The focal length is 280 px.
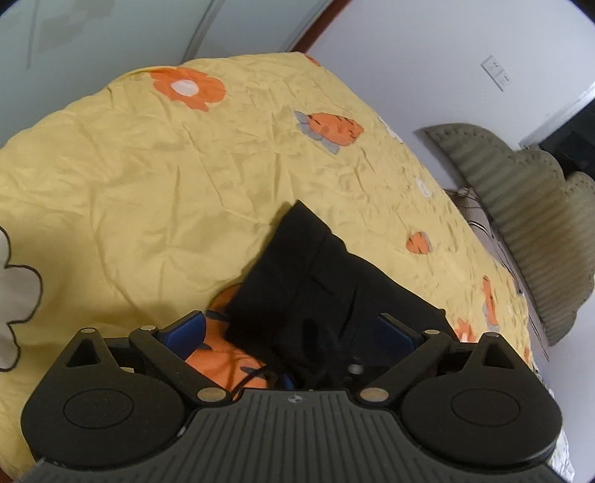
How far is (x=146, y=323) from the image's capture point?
16.5cm

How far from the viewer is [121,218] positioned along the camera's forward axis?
18.1 cm

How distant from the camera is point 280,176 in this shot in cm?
31.2

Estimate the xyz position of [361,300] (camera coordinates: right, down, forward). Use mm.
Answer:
(71, 54, 291)

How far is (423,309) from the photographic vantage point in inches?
13.14

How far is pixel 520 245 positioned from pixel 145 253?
1827mm

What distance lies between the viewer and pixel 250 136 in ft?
1.02

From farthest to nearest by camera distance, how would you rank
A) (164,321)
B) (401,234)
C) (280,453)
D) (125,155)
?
(401,234) > (125,155) > (164,321) > (280,453)

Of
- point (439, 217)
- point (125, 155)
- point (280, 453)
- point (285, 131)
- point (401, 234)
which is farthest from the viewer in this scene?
point (439, 217)

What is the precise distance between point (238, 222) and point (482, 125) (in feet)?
4.73

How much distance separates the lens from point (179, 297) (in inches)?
7.35

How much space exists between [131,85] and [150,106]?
0.146 ft

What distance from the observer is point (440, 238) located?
0.54 m

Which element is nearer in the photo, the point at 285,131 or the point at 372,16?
the point at 285,131

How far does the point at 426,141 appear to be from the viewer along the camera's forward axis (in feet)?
4.15

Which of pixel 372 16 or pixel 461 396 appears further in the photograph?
pixel 372 16

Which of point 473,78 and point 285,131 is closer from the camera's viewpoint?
point 285,131

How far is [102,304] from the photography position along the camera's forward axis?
5.93 inches

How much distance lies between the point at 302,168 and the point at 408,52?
1.25m

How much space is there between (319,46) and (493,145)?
1.04 meters

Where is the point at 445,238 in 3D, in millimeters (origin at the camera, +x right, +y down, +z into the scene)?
(336, -25, 562)

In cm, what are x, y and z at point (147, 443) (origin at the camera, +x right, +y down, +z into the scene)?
(-3.0, 4.0, 4.1)

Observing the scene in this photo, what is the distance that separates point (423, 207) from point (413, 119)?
3.109ft
